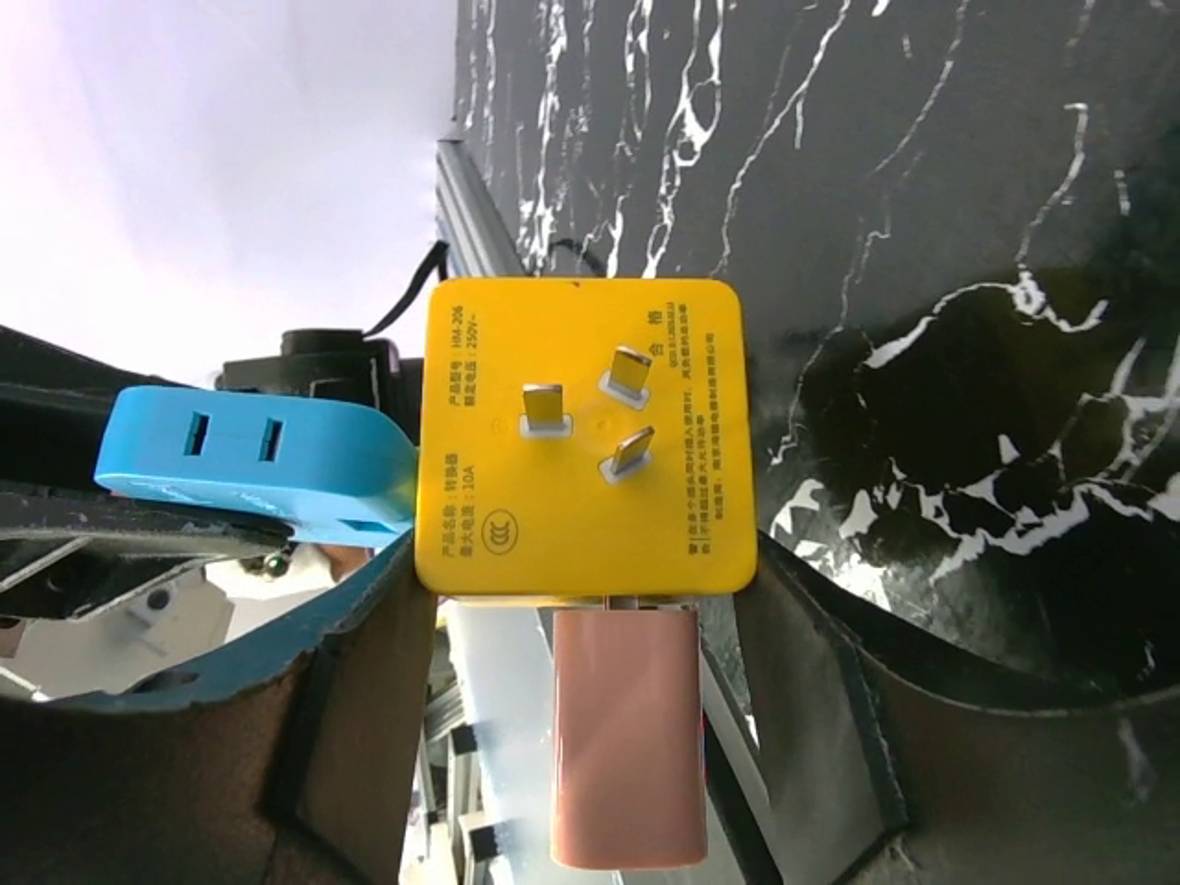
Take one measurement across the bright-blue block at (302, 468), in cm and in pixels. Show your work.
True span ≈ 5.2 cm
Opposite edges: (103, 449), (414, 480)
Apparent span = √((414 − 103)² + (480 − 449)²) = 313 px
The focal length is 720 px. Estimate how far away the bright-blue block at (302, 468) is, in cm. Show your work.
Distance from the camera = focal length × true span / apparent span = 720 × 5.2 / 313 = 12.0 cm
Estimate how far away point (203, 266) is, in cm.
64.0
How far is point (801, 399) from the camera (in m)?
0.17
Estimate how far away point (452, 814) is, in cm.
82.1
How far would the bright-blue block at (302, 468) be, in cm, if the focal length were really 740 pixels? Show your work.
Distance from the camera = focal length × true span / apparent span = 740 × 5.2 / 313 = 12.3 cm
